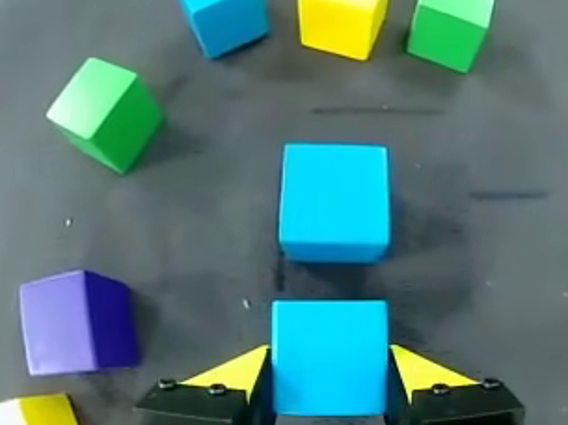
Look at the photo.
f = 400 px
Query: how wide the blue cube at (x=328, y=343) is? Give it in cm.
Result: about 2.8 cm
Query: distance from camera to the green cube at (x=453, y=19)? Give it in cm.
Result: about 13.7 cm
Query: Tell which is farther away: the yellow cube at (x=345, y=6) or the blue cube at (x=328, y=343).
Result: the yellow cube
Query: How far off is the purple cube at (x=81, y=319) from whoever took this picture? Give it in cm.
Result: about 9.2 cm
